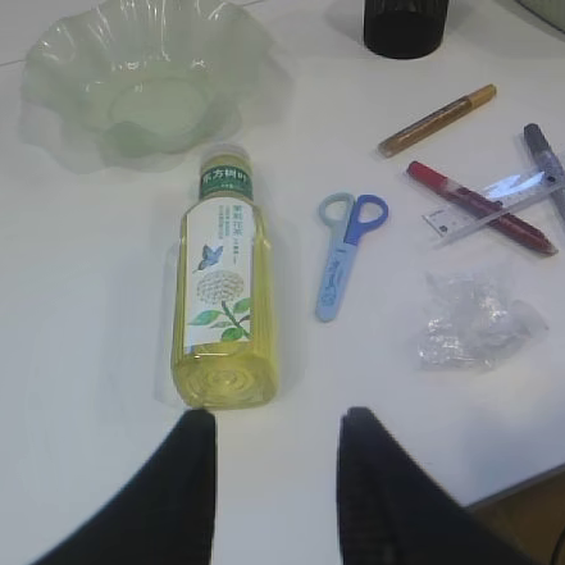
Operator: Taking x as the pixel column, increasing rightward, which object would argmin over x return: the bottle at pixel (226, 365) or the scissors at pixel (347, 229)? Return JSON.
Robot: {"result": "the bottle"}
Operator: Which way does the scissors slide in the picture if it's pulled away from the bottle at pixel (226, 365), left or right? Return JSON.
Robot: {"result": "right"}
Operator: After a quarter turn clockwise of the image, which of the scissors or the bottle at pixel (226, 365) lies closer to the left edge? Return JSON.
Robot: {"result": "the bottle"}
